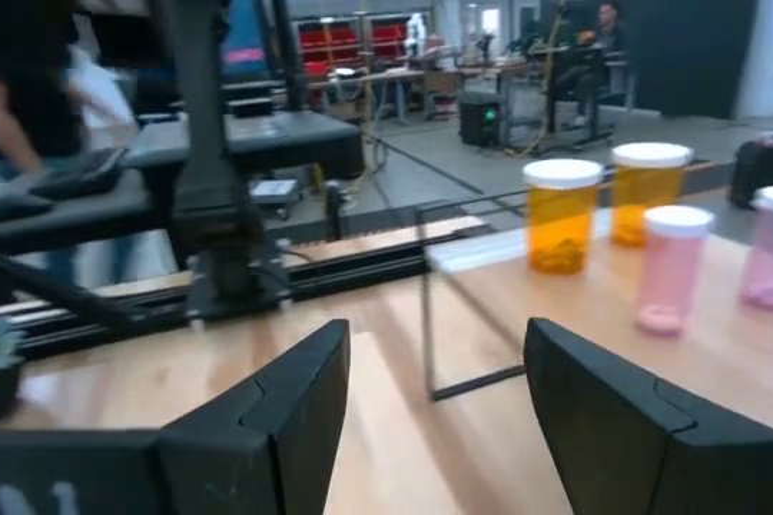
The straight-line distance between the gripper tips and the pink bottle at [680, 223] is 0.159 metres.
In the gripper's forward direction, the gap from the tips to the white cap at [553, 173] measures 0.188 metres.
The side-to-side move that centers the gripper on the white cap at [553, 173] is 0.085 metres to the right.
